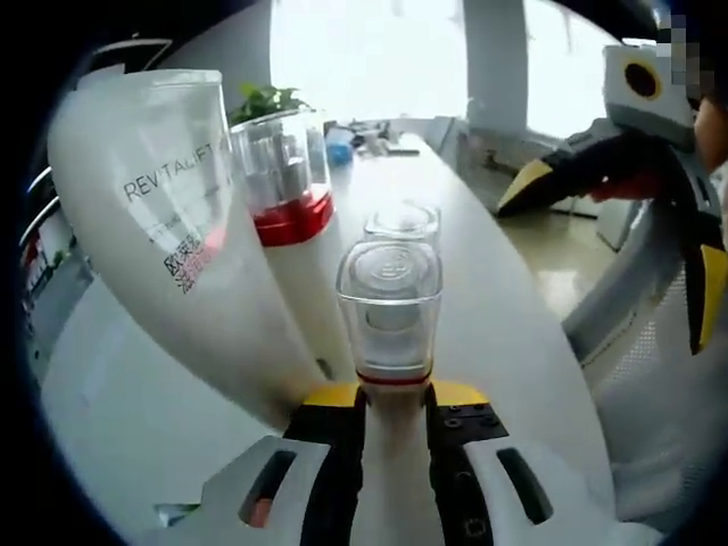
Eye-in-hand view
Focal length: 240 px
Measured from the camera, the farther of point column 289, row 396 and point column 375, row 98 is point column 375, row 98.
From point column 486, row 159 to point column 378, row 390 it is 218cm.
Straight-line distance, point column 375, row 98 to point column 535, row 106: 148cm.
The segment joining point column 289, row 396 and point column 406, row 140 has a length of 128cm.
